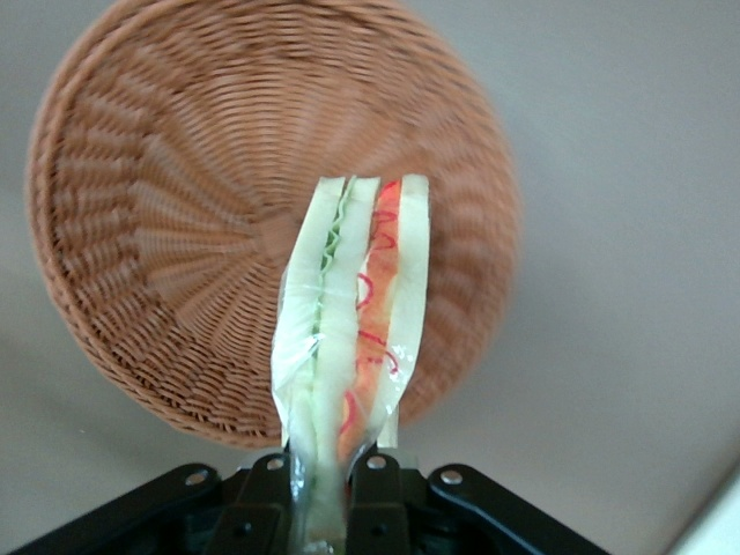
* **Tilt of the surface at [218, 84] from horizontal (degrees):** 17
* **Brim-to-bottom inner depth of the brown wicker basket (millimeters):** 49
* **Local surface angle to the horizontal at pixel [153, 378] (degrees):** 57
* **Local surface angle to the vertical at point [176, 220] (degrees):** 86
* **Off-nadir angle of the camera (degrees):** 16
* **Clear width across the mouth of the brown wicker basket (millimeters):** 280
